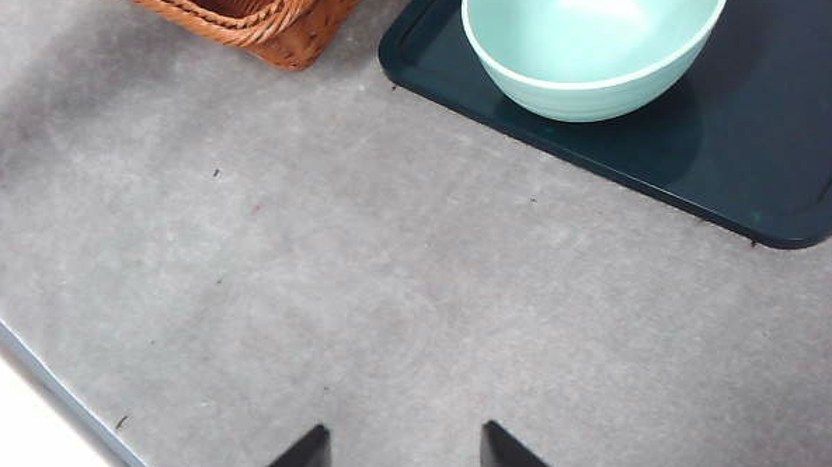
**To move the basket at [286, 20] toward the middle of the image, do I slide it right or left?**
Right

**If this photo were printed on thin paper, held up to a light and viewed from the back, on which side would the teal bowl at [582, 38] be: left or right?**
Left

**Sorting the image centre and the teal bowl at [582, 38] by x ascending, which comes first, the centre or the object?**
The centre

